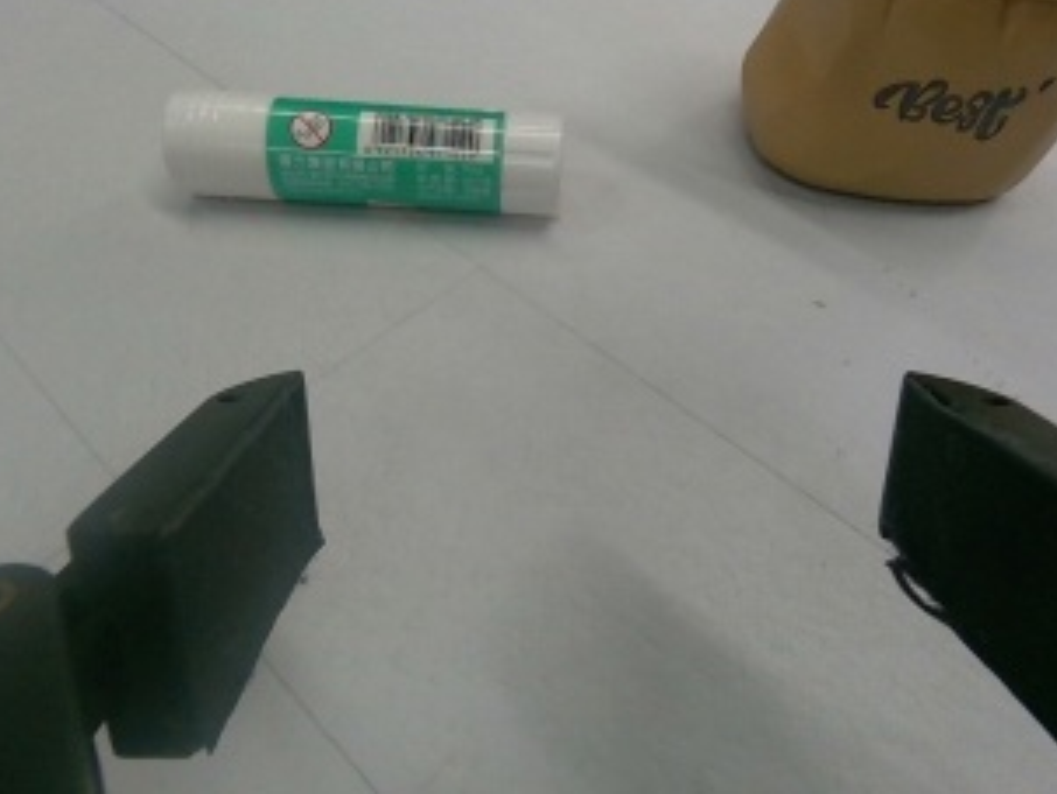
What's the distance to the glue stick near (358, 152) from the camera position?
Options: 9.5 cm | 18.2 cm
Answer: 18.2 cm
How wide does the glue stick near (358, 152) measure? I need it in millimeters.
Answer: 24 mm
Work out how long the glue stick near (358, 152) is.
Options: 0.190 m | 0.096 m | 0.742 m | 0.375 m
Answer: 0.096 m
